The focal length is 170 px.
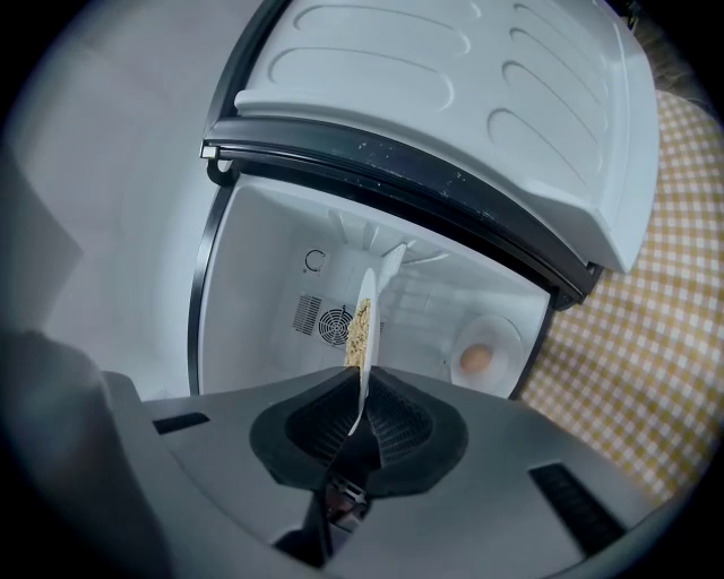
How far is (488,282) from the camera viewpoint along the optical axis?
0.216m

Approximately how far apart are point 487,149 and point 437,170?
0.040 metres

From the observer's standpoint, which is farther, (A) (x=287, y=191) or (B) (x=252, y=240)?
(B) (x=252, y=240)

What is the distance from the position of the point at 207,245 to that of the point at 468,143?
0.838 feet

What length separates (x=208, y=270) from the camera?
15.1cm

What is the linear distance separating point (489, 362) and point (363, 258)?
29.7cm

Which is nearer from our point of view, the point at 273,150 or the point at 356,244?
the point at 273,150

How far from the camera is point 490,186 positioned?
0.313 ft

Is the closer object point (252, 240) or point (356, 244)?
point (252, 240)

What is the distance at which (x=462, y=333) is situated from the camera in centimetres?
30.0

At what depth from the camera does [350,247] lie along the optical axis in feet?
1.128

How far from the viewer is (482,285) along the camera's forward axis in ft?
0.819

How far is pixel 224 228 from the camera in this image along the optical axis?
150 millimetres

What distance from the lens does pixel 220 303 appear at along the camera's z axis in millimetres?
174

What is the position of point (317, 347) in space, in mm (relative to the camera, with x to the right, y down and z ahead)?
(-107, 144, 374)

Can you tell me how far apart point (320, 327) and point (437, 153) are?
0.358 meters

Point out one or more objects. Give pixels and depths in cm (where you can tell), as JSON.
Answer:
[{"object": "egg", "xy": [481, 360], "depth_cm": 22.6}, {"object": "checked mat", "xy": [645, 339]}, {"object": "open white door", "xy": [453, 102]}]

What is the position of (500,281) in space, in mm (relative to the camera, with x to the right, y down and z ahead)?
(176, -5, 187)
